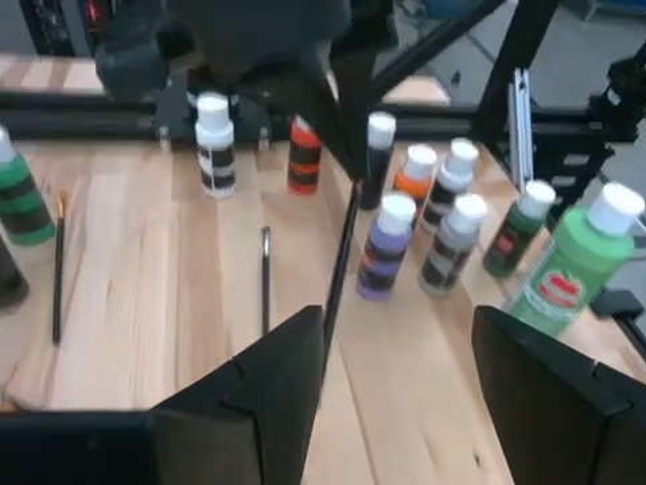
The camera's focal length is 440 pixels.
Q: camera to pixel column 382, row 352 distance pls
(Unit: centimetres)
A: 35.1 centimetres or so.
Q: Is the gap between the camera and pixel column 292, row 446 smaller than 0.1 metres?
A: Yes
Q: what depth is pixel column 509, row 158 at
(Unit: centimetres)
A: Roughly 56.9 centimetres.
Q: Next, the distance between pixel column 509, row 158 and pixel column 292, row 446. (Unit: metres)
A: 0.577 metres
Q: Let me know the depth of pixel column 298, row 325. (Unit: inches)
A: That's 3.6 inches.
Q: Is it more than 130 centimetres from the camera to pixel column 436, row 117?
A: No
